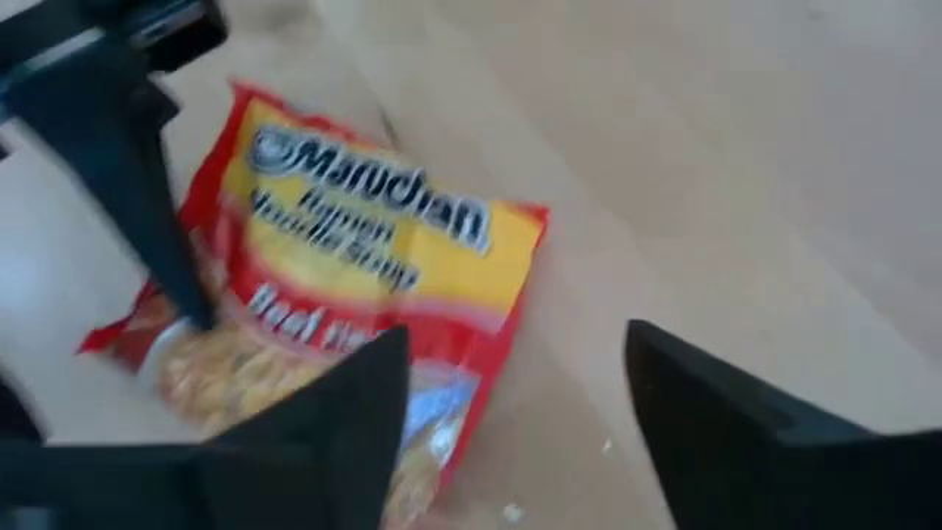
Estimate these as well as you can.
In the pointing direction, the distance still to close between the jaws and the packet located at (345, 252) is 5.4 centimeters.
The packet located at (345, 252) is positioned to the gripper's left.
